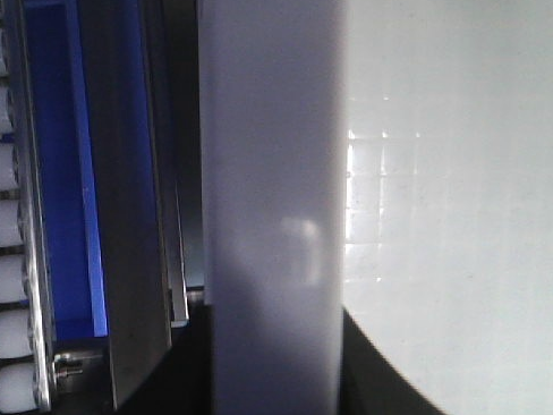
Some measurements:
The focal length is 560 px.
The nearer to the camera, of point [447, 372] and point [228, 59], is point [228, 59].
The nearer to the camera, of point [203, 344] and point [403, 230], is point [203, 344].
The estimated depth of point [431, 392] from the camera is 30.5 centimeters.
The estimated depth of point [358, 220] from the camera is 29.1 centimeters.
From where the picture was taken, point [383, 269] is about 29.6 centimeters away.
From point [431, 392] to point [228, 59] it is 27.3 centimeters.
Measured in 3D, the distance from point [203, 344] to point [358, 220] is 20.2 centimeters.
